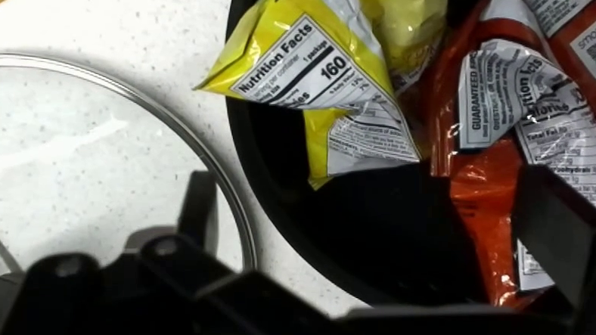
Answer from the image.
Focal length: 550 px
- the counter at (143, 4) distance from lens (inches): 12
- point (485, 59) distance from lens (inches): 9
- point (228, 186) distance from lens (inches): 13
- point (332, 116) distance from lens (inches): 11
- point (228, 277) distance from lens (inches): 4
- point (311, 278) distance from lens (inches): 14
